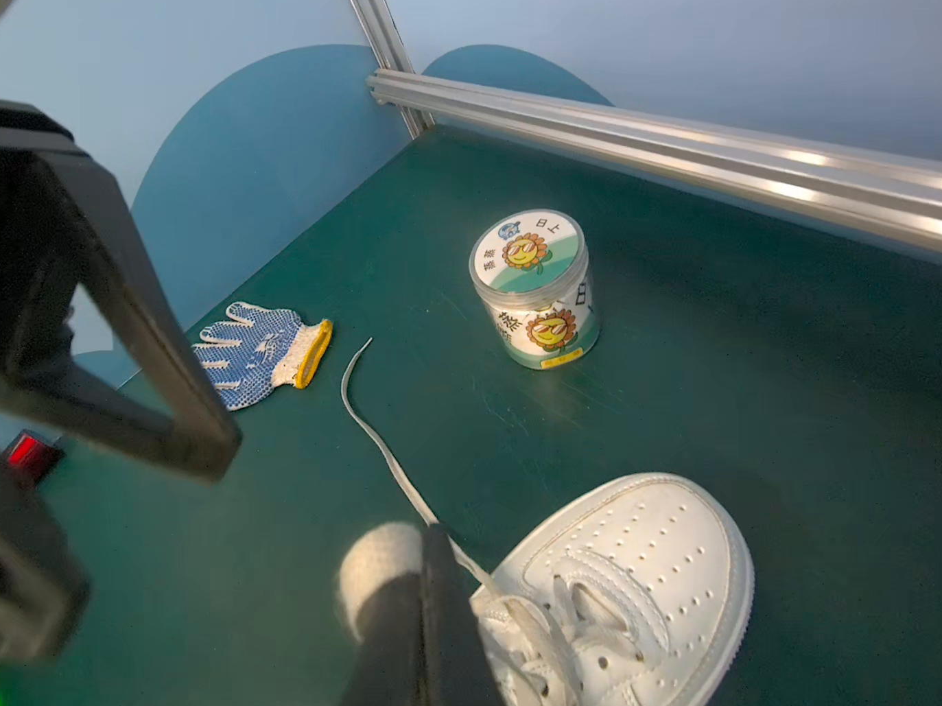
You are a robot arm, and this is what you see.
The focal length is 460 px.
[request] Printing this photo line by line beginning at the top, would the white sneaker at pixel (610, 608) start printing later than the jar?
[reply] yes
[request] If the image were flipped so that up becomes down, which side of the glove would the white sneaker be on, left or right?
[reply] right
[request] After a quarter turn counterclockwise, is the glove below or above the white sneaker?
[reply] below
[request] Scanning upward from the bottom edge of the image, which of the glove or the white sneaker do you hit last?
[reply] the glove
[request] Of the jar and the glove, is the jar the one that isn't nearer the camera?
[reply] no
